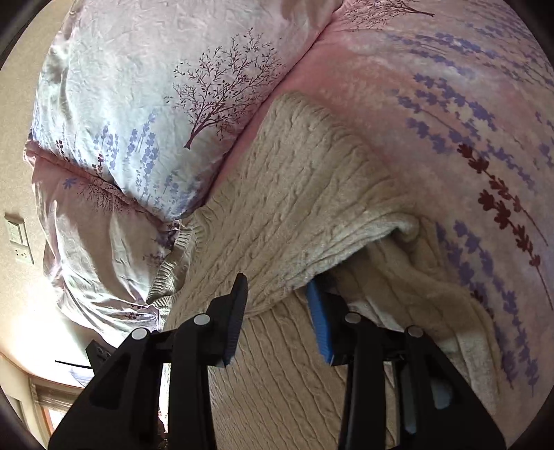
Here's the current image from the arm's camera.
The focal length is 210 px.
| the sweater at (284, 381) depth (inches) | 5 |
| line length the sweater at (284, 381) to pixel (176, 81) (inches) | 11 |
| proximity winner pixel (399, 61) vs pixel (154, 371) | pixel (154, 371) |
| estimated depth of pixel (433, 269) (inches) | 3 |
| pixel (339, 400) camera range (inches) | 4 |
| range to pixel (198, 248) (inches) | 10 |
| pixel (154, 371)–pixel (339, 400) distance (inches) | 4 |
